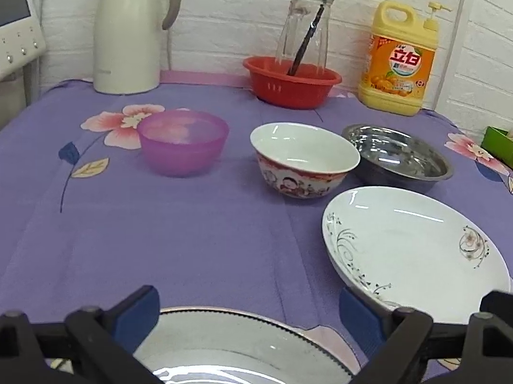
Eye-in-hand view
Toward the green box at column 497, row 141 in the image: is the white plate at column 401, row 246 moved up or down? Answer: up
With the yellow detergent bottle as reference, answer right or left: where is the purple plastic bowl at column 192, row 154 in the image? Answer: left
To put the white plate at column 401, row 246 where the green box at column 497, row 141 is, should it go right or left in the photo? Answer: right
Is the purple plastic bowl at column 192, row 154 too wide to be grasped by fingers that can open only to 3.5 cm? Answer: yes
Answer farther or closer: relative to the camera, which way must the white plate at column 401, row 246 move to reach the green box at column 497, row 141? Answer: farther
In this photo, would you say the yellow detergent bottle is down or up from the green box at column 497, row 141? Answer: up
